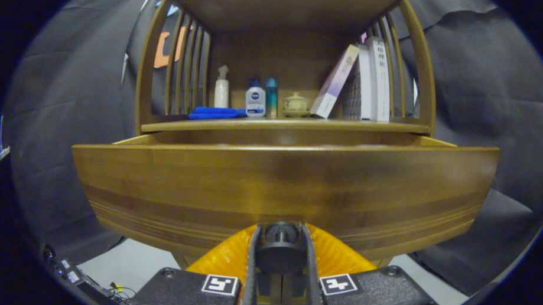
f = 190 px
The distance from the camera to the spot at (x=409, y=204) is 13.3cm.
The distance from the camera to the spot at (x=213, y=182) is 14.0cm.
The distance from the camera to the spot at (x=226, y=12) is 43.6cm.
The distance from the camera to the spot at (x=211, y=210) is 14.8cm.
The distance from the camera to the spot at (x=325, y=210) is 13.9cm.
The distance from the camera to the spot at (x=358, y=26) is 46.7cm.
